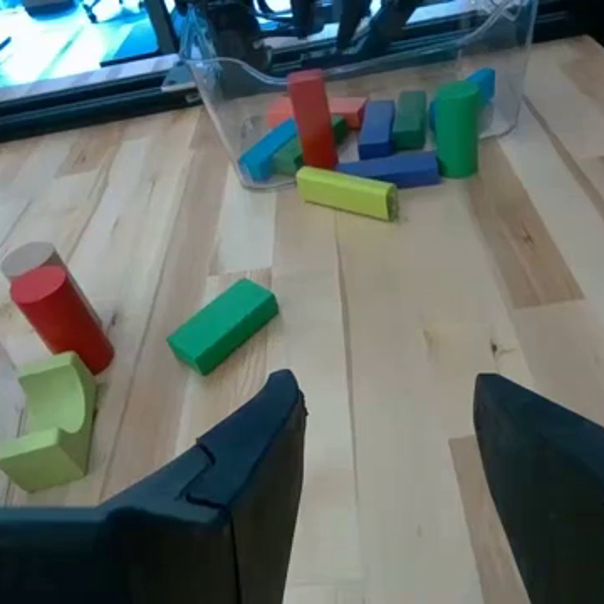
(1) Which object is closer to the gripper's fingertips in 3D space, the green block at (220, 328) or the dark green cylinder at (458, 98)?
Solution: The green block
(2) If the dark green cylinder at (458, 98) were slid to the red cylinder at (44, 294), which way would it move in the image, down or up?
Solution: Down
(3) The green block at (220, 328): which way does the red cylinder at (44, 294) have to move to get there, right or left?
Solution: Right
